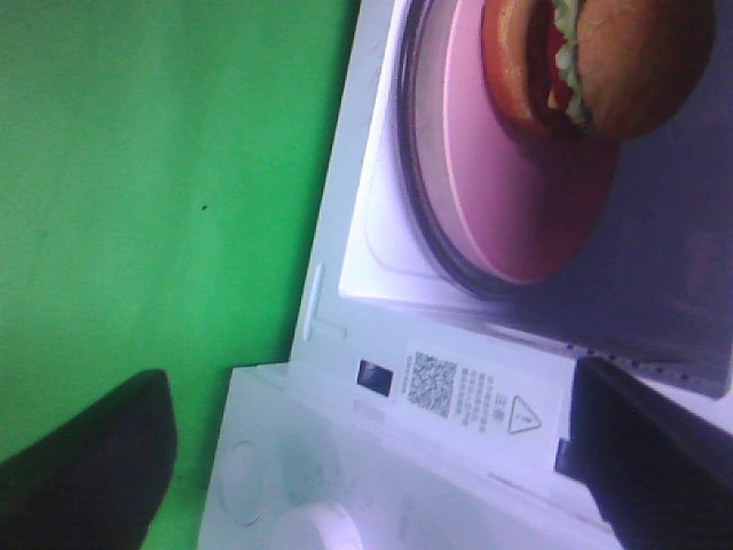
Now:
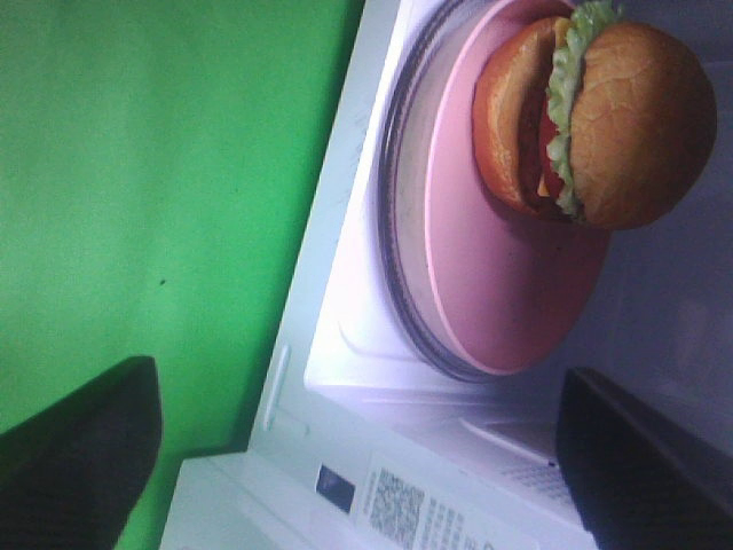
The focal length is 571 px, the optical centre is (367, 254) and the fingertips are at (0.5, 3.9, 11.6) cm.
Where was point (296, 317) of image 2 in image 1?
[326, 236]
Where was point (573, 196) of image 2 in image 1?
[581, 104]
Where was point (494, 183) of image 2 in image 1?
[505, 102]
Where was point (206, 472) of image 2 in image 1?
[253, 378]
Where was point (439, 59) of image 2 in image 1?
out of view
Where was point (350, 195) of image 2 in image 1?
[372, 118]
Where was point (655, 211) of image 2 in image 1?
[661, 116]
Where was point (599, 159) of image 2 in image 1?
[605, 64]
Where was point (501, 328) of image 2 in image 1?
[518, 242]
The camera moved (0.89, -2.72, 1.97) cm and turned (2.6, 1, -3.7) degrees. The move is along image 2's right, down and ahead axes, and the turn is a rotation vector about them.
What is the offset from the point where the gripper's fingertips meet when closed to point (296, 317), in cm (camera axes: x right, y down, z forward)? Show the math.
Same point in image 1: (326, 236)
Lens distortion: small
Without the rotation = (326, 236) rotated by (-2.6, -1, 3.7) degrees = (316, 259)
Disparity in y = 259 − 317 = -58 px
Pixels from centre = 259 − 254 = 5 px
Depth = (focal length × move down − pixels from centre × move ahead) ÷ disparity = (571 × (-2.72) − 5 × 1.97) ÷ (-58) = (-1553.12 − 9.85) ÷ (-58) = -1562.97 ÷ (-58) = 26.9 cm
Right of the camera = (x − centre x) × depth ÷ focal length = (296 − 367) × 26.9 ÷ 571 = -3.3 cm
Down from the camera = (y − centre y) × depth ÷ focal length = (317 − 254) × 26.9 ÷ 571 = 3.0 cm
Offset = (right, down, depth) − fingertips = (-3.3, 3.0, 26.9) − (0.5, 3.9, 11.6) = (-3.8, -0.9, 15.3) cm
Would the fingertips close on that exact spot? no
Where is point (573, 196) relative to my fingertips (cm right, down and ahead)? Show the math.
Same point in image 1: (581, 104)
Lens distortion: small
Without the rotation = (581, 104) rotated by (-2.6, -1, 3.7) degrees = (576, 146)
Disparity in y = 146 − 196 = -50 px
Pixels from centre = 146 − 254 = -108 px
Depth = (focal length × move down − pixels from centre × move ahead) ÷ disparity = (571 × (-2.72) − (-108) × 1.97) ÷ (-50) = (-1553.12 − (-212.76)) ÷ (-50) = -1340.36 ÷ (-50) = 26.8 cm
Right of the camera = (x − centre x) × depth ÷ focal length = (573 − 367) × 26.8 ÷ 571 = 9.7 cm
Down from the camera = (y − centre y) × depth ÷ focal length = (196 − 254) × 26.8 ÷ 571 = -2.7 cm
Offset = (right, down, depth) − fingertips = (9.7, -2.7, 26.8) − (0.5, 3.9, 11.6) = (9.2, -6.6, 15.2) cm
Would the fingertips close on that exact spot? no
